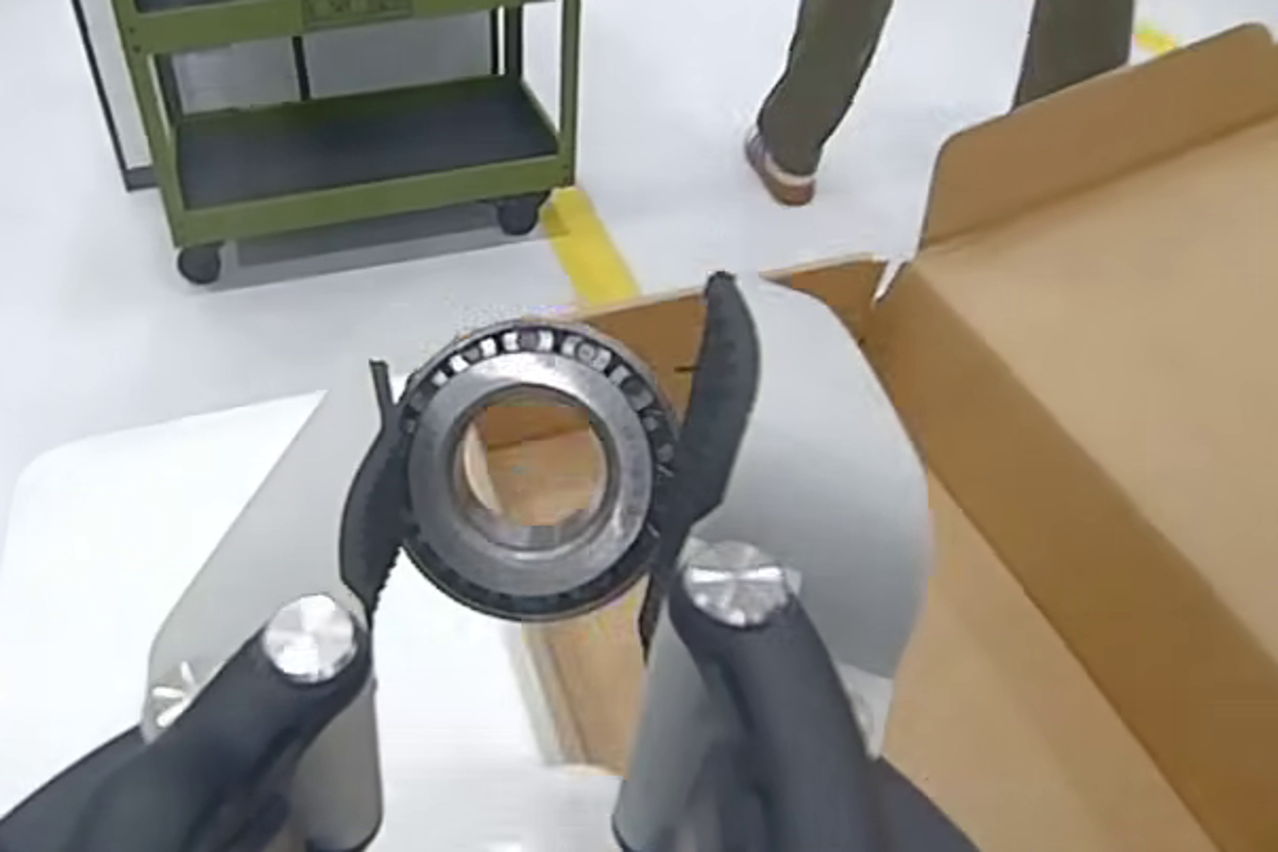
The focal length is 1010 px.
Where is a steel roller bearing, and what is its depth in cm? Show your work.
Location: (526, 573)
Edges: (538, 323), (538, 619)
Span in pixels = 619 − 323 = 296 px
Physical span ≈ 3.5 cm
Distance from the camera = focal length × physical span ÷ span in pixels = 1010 × 3.5 ÷ 296 = 11.9 cm
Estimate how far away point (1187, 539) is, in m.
0.34
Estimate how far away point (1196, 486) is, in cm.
34.8
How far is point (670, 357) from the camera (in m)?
0.48
